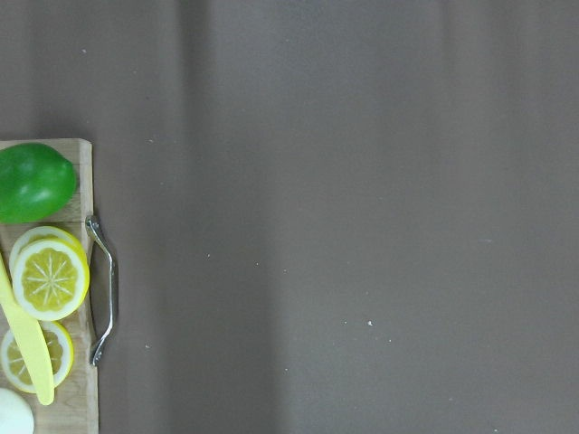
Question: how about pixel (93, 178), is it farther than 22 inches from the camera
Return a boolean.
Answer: false

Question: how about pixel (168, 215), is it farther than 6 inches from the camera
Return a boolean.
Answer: true

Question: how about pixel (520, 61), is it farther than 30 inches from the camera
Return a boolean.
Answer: false

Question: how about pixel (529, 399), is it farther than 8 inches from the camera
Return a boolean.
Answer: true

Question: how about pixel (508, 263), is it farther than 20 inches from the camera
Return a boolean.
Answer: false

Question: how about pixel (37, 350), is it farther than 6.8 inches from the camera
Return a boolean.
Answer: true

